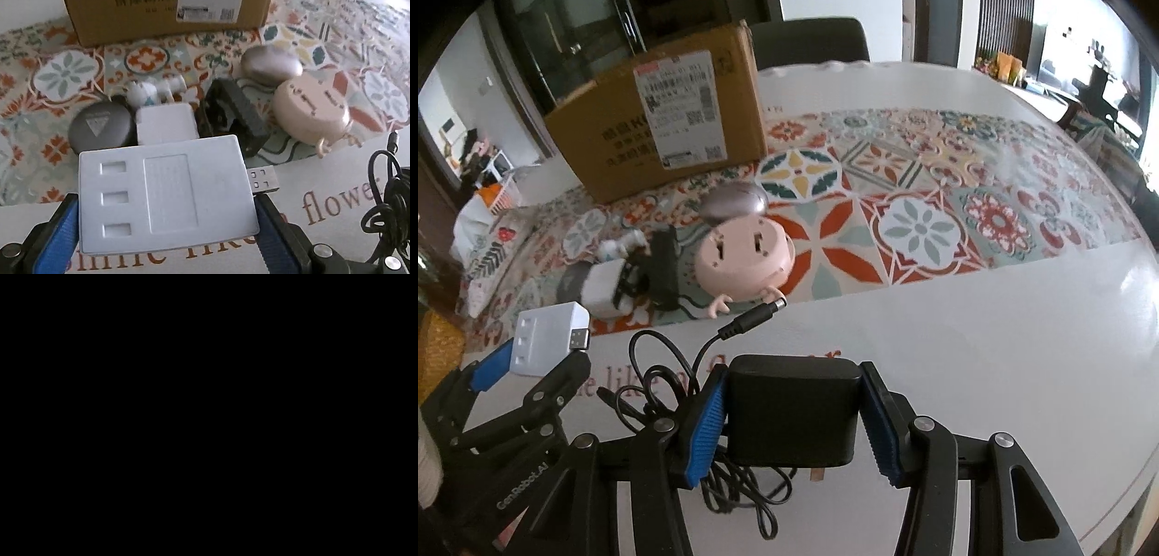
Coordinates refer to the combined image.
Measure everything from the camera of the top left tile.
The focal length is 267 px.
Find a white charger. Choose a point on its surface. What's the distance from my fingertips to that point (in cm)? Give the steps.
Where the fingertips would meet: pixel (166, 198), depth: about 13.1 cm
White charger: pixel (167, 123), depth: about 19.3 cm
Ahead = object depth - fingertip depth = 19.3 - 13.1 = 6.2 cm
Right of the fingertips: about 0.1 cm
Down from the fingertips: about -3.9 cm
Total distance = sqrt(ahead^2 + right^2 + down^2) = sqrt(6.2^2 + 0.1^2 + (-3.9)^2) = 7.3 cm
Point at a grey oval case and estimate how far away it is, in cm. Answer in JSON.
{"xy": [271, 64], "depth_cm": 23.2}
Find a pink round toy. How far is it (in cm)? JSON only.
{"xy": [310, 110], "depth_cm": 18.3}
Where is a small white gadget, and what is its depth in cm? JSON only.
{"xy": [155, 92], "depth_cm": 22.3}
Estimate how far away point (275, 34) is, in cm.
30.3
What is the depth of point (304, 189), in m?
0.184
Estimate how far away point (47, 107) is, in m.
0.249
